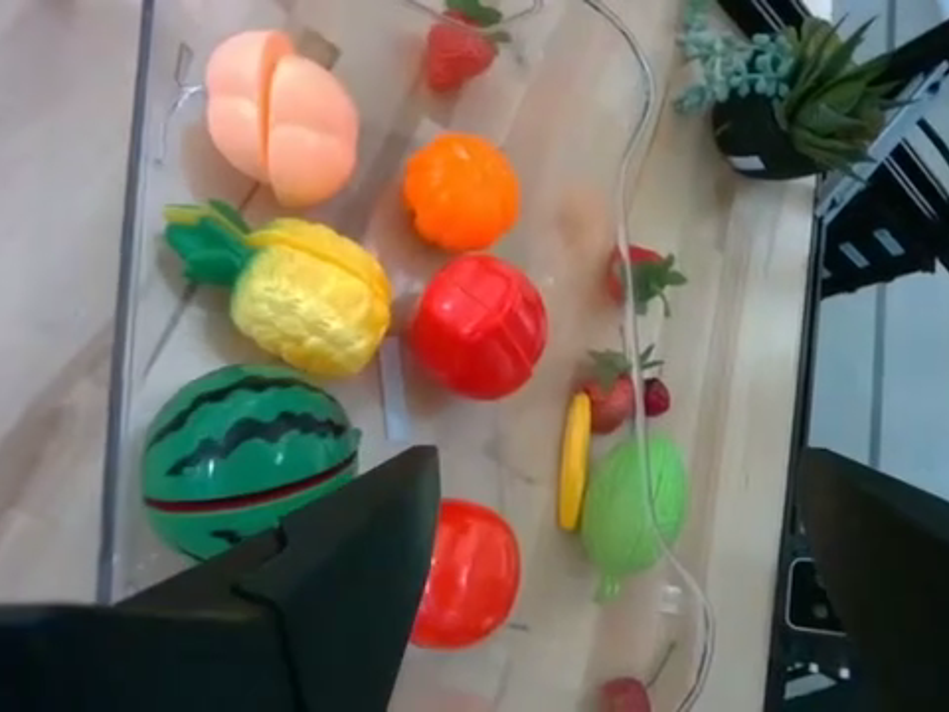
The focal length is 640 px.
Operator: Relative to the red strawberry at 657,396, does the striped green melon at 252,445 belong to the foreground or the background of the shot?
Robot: The foreground
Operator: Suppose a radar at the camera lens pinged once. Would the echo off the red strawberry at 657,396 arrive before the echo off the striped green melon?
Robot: No
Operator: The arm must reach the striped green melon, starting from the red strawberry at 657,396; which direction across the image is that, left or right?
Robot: Left
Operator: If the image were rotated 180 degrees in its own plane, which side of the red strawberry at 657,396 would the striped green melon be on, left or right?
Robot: Right
